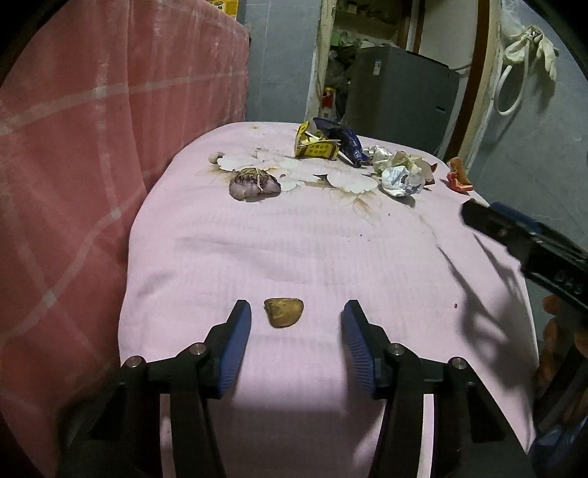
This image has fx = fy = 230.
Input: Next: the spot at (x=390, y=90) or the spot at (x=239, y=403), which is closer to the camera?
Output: the spot at (x=239, y=403)
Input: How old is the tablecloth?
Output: Can't tell from a photo.
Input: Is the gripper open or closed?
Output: The gripper is open.
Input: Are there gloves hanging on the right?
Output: Yes, pale gloves are hanging by the wall on the right.
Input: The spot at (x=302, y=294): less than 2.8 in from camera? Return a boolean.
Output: false
